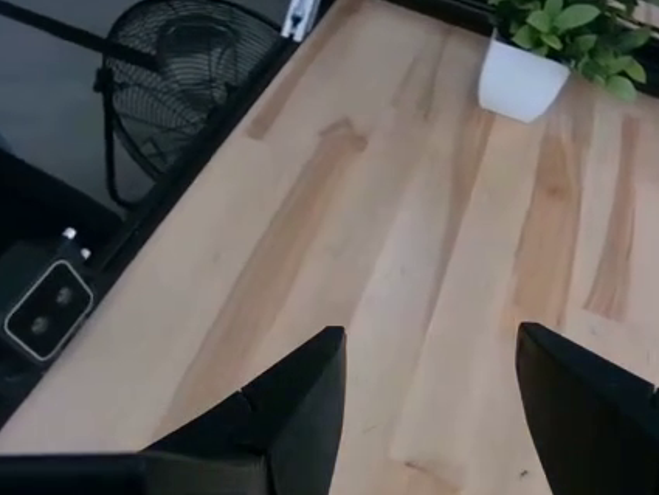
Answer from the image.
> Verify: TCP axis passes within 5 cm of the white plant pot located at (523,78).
Nope.
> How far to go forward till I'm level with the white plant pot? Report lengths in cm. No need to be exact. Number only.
34
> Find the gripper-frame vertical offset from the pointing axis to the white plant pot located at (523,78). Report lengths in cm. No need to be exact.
6 up
